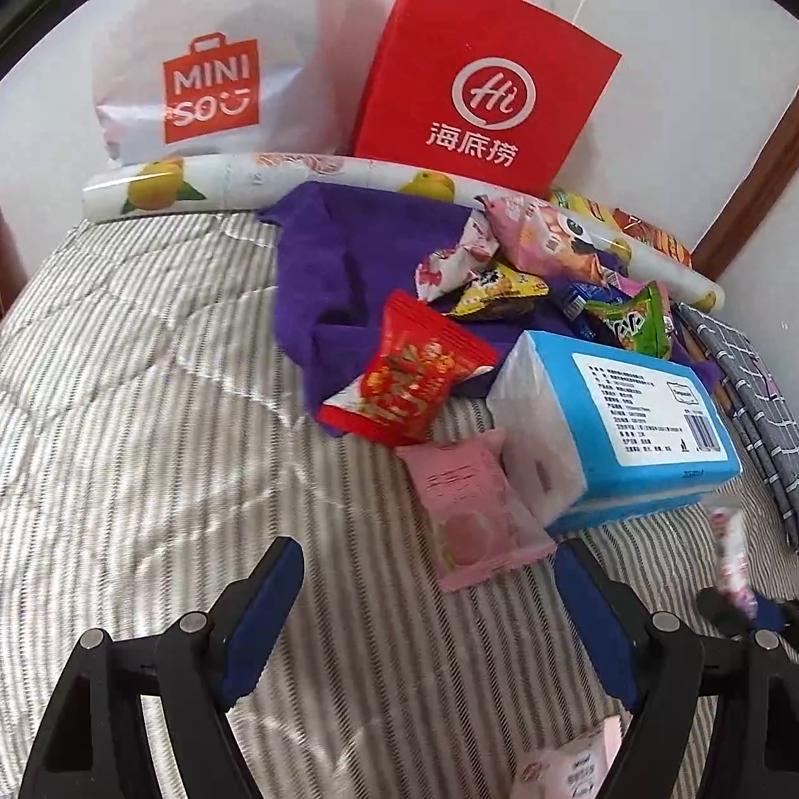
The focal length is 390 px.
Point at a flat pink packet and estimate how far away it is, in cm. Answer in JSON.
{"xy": [474, 507], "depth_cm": 16.2}
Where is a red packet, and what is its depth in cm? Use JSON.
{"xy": [411, 381], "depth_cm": 16.2}
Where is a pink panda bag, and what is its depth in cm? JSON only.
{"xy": [550, 241], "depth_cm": 20.4}
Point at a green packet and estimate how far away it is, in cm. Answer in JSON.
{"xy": [633, 320], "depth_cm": 23.9}
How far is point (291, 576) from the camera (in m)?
0.095
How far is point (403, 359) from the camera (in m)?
0.158
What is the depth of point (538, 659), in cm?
15.0
